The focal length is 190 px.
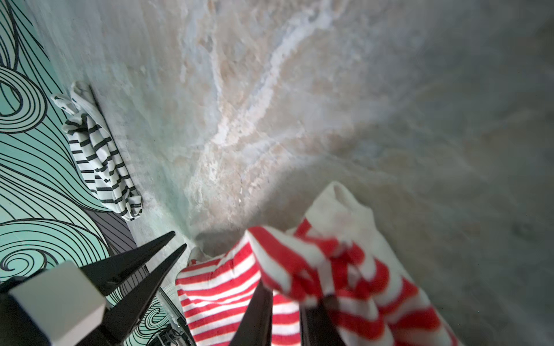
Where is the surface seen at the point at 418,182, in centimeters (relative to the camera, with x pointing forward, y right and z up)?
(5.6, 4.0, -0.3)

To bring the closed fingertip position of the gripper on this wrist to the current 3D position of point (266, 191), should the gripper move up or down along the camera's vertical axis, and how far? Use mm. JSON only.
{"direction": "up", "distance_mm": 41}

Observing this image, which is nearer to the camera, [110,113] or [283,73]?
[283,73]

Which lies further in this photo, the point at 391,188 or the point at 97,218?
the point at 97,218

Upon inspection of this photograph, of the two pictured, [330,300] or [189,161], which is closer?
[330,300]

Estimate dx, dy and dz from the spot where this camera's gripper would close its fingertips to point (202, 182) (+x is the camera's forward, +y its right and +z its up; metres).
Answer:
(0.046, -0.057, 0.043)

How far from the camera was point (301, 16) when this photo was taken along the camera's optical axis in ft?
0.194

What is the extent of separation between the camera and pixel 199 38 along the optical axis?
89 mm

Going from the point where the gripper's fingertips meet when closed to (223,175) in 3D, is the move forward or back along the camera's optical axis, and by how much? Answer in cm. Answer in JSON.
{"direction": "forward", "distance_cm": 2.5}

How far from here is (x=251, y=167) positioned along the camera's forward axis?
10.1 centimetres

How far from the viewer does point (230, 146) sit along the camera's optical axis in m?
0.105

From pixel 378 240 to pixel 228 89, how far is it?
8.5 cm

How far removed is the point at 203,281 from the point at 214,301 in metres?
0.017

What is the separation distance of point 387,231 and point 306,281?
0.032 meters

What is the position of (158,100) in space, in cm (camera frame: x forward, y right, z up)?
(13.7, -8.6, 4.7)

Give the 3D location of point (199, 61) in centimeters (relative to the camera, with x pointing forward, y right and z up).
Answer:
(9.4, -3.9, 5.0)

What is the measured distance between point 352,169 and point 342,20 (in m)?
0.041

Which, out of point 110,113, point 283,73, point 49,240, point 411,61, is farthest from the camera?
point 49,240

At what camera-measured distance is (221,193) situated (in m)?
0.130

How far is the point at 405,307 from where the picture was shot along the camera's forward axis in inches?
2.60

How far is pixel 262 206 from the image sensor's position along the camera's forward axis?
0.107m

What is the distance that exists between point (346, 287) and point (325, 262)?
0.041ft

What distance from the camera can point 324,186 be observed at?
0.252ft

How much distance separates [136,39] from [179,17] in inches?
2.26

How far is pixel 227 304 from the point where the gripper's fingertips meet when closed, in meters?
0.077

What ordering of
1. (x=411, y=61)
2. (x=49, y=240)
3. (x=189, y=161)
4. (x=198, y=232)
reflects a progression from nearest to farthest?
(x=411, y=61) → (x=189, y=161) → (x=198, y=232) → (x=49, y=240)

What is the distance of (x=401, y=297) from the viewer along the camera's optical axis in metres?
0.066
